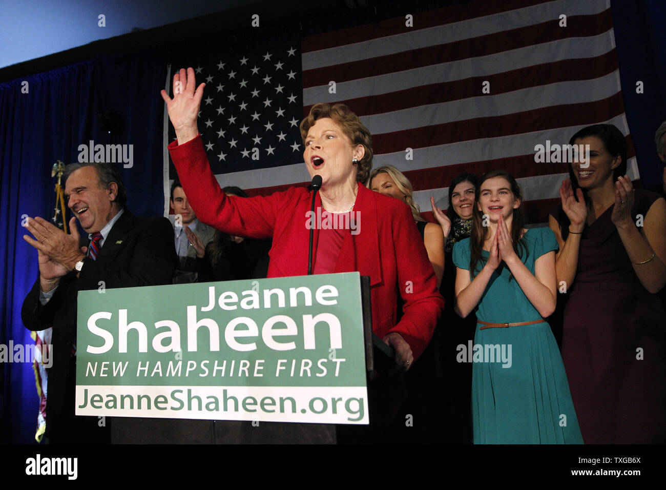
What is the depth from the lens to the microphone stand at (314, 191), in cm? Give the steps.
Edges: (318, 174), (308, 275)
Physical size parallel to the image plane ≈ 34.3 cm
Size in the image = √((318 - 308)² + (275 - 174)²) = 101 px
Focal length ≈ 480 px
Depth = focal length · physical size / size in the image = 480 · 34.3 / 101 = 163.0 cm
